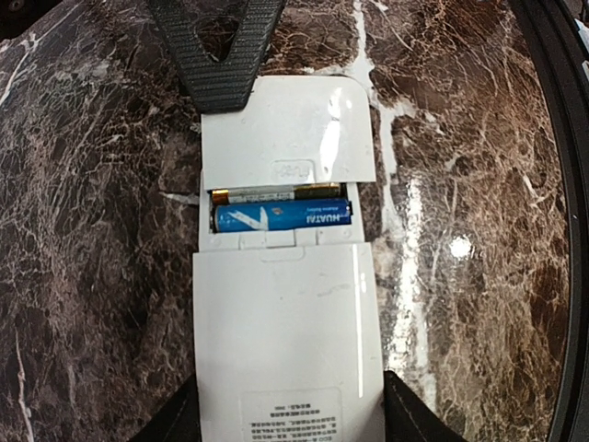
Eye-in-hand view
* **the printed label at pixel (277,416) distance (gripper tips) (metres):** 0.016
